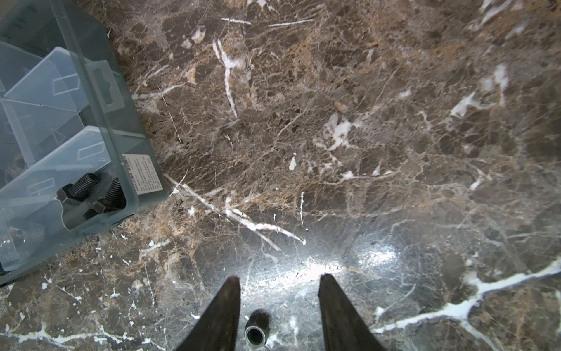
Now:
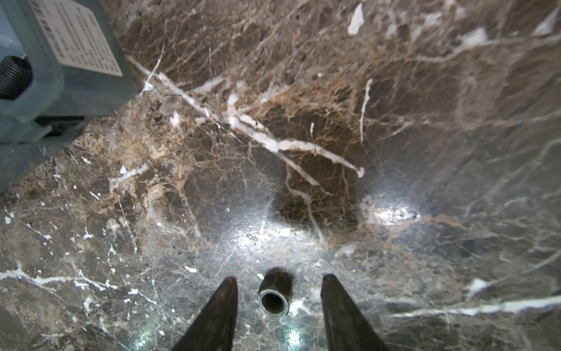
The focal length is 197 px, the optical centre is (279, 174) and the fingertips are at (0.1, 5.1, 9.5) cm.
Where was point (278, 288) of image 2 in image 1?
[258, 324]
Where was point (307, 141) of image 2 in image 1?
[272, 224]
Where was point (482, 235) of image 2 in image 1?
[375, 278]
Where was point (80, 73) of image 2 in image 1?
[144, 196]
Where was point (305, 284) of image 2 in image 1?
[277, 320]
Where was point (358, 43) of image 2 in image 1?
[294, 174]
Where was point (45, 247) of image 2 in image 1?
[74, 307]
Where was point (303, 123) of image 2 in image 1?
[269, 214]
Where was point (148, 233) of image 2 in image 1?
[165, 289]
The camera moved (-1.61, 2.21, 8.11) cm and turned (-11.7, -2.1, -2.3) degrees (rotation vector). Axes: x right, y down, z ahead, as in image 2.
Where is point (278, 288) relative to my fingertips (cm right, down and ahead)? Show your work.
In image 1: (258, 324)
Lens distortion: small, but non-square pixels can throw off triangulation
Estimated depth ≈ 12.5 cm
Right of the camera ≈ 0.0 cm
Down from the camera ≈ 6.8 cm
From the fingertips = (right, down, depth) - fingertips = (0.0, 6.8, 12.5) - (0.1, 5.1, 9.5) = (-0.1, 1.7, 3.0) cm
Would the fingertips close on that exact spot? no
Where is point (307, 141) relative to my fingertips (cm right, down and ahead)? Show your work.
In image 1: (272, 224)
Lens distortion: small, but non-square pixels can throw off triangulation
Estimated depth ≈ 10.9 cm
Right of the camera = (x - centre x) · depth / focal length = (307 - 279) · 10.9 / 197 = 1.5 cm
Down from the camera = (y - centre y) · depth / focal length = (141 - 174) · 10.9 / 197 = -1.8 cm
From the fingertips = (right, down, depth) - fingertips = (1.5, -1.8, 10.9) - (0.1, 5.1, 9.5) = (1.4, -6.9, 1.4) cm
Would the fingertips close on that exact spot? no
